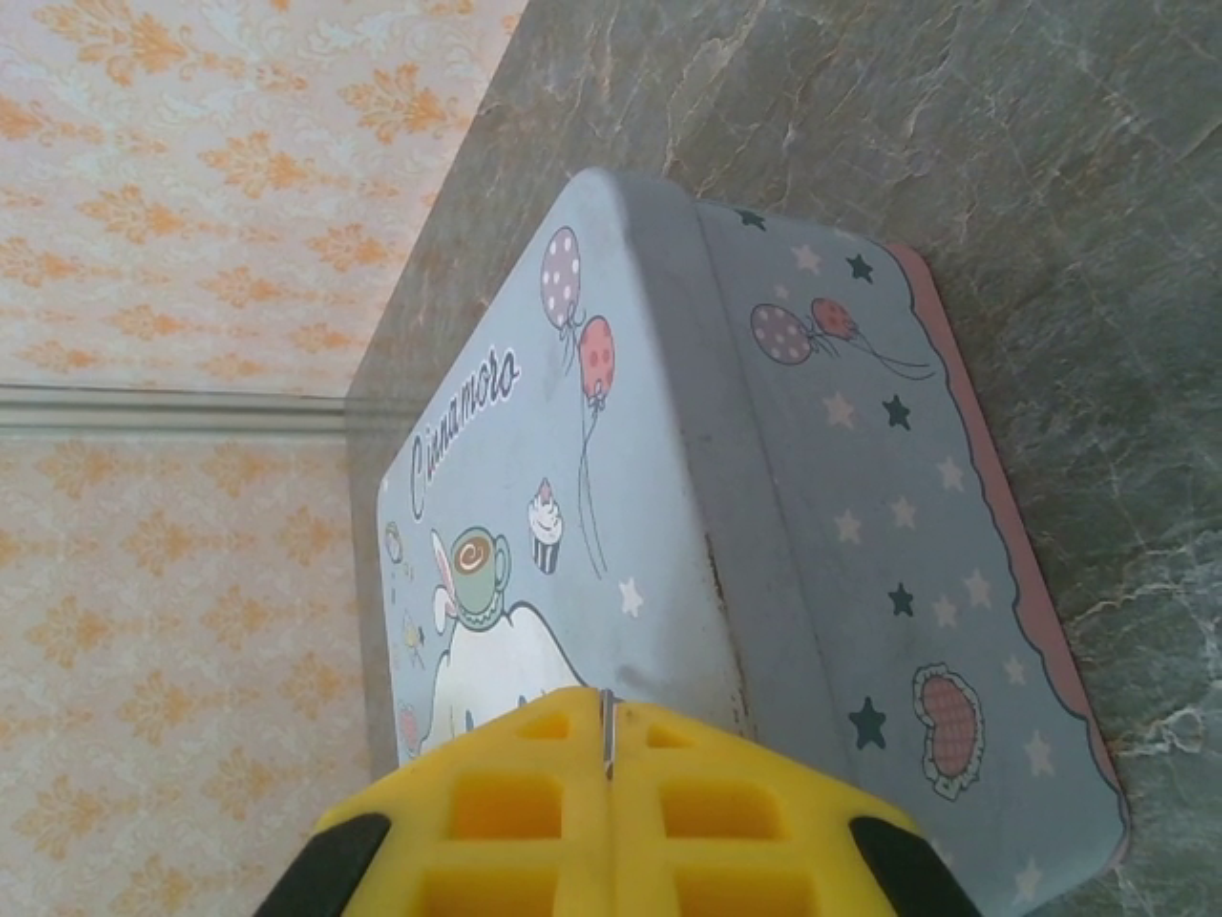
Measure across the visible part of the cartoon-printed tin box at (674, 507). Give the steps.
Actual size ≈ 15.1 cm
Edge pixels: (410, 438), (1051, 606)
Size in pixels = √((1051 − 410)² + (606 − 438)²) = 663 px
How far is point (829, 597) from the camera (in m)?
0.11
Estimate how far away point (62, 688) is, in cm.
59.7
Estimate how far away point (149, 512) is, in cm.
66.5
